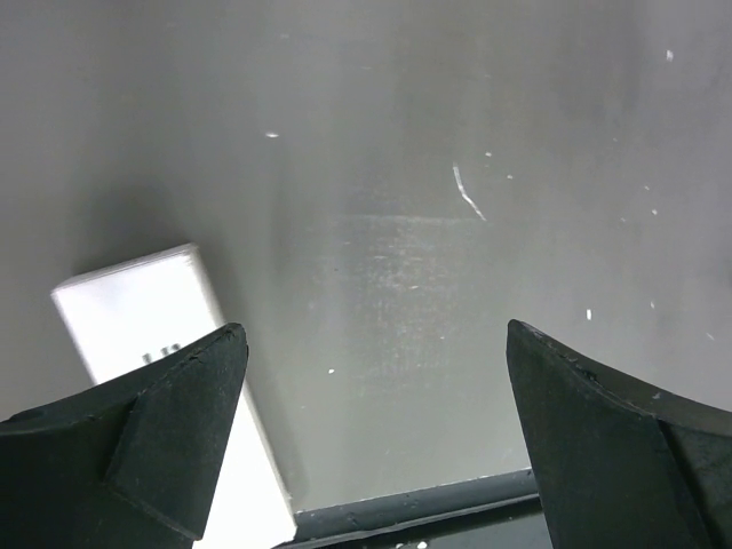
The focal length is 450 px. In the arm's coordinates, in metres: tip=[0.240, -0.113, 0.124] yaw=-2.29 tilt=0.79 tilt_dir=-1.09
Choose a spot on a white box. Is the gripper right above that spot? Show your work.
White box: at (128, 313)
Going straight down, the gripper lands at: (310, 282)
Gap right in the image ≈ -0.087 m
Gap up in the image ≈ -0.003 m
Image right, in the arm's axes = (cos(yaw), sin(yaw)) = (cos(-2.29), sin(-2.29)) = (-0.659, -0.752)
Image up, in the arm's axes = (-sin(yaw), cos(yaw)) = (0.752, -0.659)
Move = gap right × image right + gap up × image up = -0.087 × (-0.659, -0.752) + (-0.003) × (0.752, -0.659) = (0.055, 0.067) m
Target = tip + move = (0.240, -0.113) + (0.055, 0.067) = (0.295, -0.046) m
Length of the move = √(0.055² + 0.067²) = 0.087 m
Lined up (within 0.02 m)? 0.087 ≥ 0.02, so no
